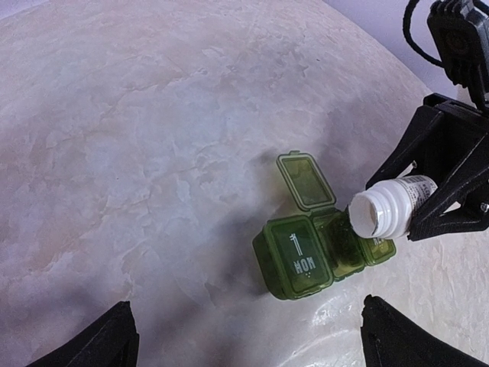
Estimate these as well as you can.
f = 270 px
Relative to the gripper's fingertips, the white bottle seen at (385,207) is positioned 6.9 centimetres to the right, 2.2 centimetres up and 4.3 centimetres forward.
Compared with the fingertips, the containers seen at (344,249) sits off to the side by 5.3 centimetres to the right.
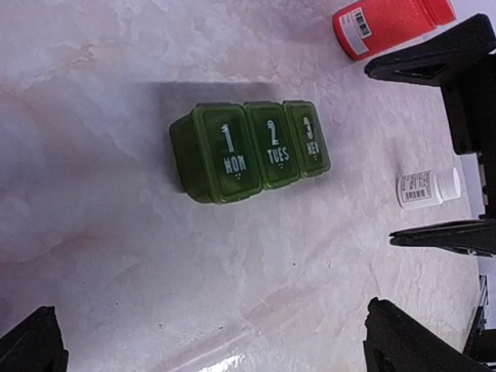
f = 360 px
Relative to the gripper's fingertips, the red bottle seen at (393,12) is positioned 15.4 centimetres to the right, 7.5 centimetres up and 22.2 centimetres forward.
